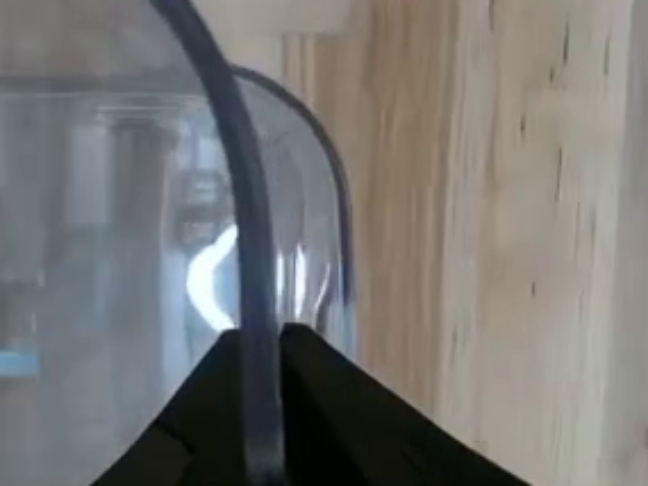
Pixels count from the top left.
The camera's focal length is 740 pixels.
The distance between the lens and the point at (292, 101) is 268 mm.
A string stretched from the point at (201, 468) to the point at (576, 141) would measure 239 mm.
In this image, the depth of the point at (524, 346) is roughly 284 mm.
